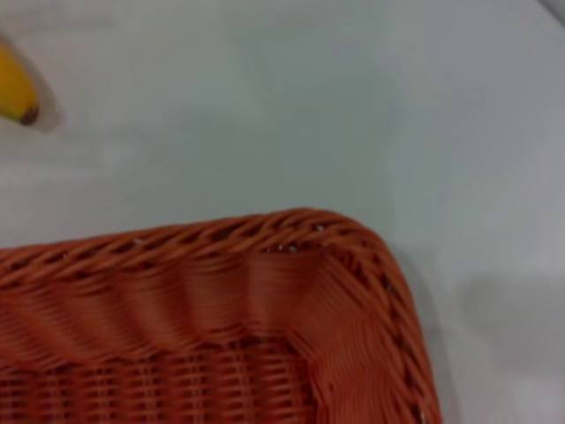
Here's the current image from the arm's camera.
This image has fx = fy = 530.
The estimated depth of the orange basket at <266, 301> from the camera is 252 millimetres.
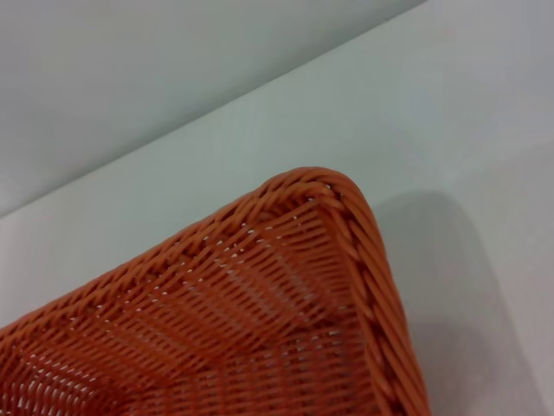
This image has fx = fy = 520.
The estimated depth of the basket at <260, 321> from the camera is 299 millimetres.
